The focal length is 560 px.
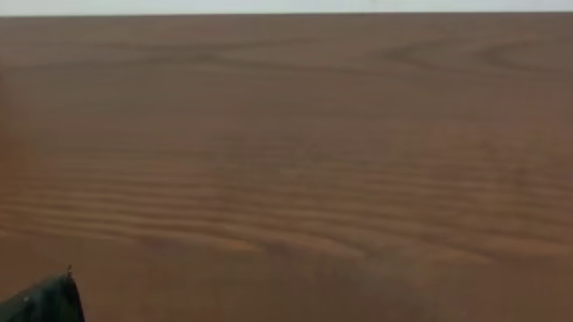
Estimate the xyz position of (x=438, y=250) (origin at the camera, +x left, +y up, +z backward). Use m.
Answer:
(-0.088, -0.051, -0.321)

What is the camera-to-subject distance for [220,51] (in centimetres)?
56.2

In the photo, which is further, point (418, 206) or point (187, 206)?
point (187, 206)

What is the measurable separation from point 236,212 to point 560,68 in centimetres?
30.6

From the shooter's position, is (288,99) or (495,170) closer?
(495,170)

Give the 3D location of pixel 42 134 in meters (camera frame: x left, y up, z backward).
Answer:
(0.196, 0.023, -0.475)

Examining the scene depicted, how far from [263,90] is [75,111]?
6.38 inches

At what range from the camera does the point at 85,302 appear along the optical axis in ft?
1.069

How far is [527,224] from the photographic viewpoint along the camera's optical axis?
1.075ft

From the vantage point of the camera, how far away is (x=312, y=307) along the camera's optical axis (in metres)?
0.302

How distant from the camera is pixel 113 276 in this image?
33.9 cm

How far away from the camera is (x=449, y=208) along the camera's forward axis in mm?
347

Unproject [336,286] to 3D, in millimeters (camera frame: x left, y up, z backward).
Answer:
(-28, -68, -311)

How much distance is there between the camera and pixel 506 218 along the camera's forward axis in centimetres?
33.2

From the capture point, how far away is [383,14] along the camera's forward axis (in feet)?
1.938

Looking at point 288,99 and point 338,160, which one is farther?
point 288,99

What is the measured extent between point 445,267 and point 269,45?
0.323m

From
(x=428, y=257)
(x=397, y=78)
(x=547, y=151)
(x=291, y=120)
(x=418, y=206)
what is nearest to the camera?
(x=428, y=257)

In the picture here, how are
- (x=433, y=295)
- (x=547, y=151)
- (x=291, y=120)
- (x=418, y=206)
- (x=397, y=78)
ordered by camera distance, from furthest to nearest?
(x=397, y=78) > (x=291, y=120) > (x=547, y=151) > (x=418, y=206) > (x=433, y=295)

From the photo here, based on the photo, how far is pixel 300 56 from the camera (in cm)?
53.2

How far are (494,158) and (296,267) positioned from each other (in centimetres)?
16.0

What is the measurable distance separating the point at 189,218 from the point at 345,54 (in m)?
0.239

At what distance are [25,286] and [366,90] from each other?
282mm
